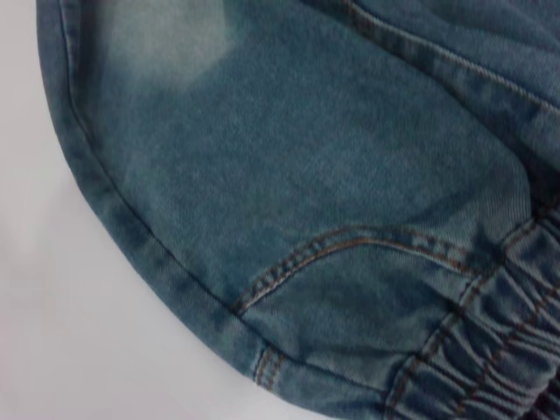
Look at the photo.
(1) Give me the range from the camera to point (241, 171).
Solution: Approximately 279 mm.
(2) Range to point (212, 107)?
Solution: 294 mm from the camera.
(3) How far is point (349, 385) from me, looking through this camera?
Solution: About 226 mm from the camera.
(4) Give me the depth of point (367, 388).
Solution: It's 223 mm away.
